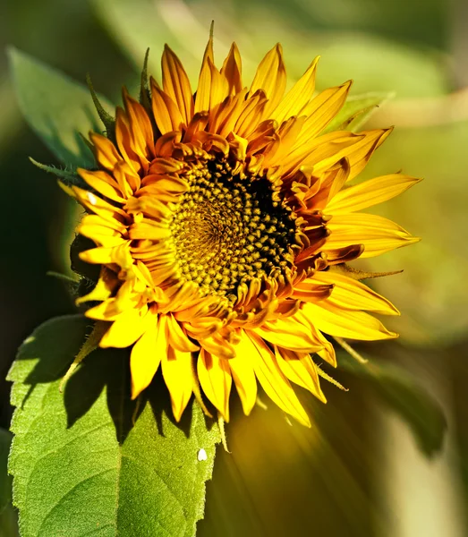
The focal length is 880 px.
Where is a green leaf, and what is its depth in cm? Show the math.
Location: (55, 108)
Edges: (13, 48), (93, 165)
Span in pixels = sqrt((93 - 13)^2 + (165 - 48)^2) = 142 px
True span ≈ 5.7 cm
Depth = focal length * true span / span in pixels = 880 * 5.7 / 142 = 35.3 cm
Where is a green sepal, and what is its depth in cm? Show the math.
Location: (102, 112)
Edges: (86, 75), (114, 140)
Span in pixels = sqrt((114 - 86)^2 + (140 - 75)^2) = 71 px
True span ≈ 2.2 cm
Depth = focal length * true span / span in pixels = 880 * 2.2 / 71 = 27.3 cm
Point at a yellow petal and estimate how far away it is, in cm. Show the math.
Location: (370, 192)
Edges: (327, 208), (420, 179)
Span in pixels = sqrt((420 - 327)^2 + (208 - 179)^2) = 97 px
True span ≈ 3.2 cm
Depth = focal length * true span / span in pixels = 880 * 3.2 / 97 = 29.0 cm
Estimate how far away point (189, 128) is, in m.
0.28
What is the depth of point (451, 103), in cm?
46.7
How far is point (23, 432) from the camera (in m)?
0.28
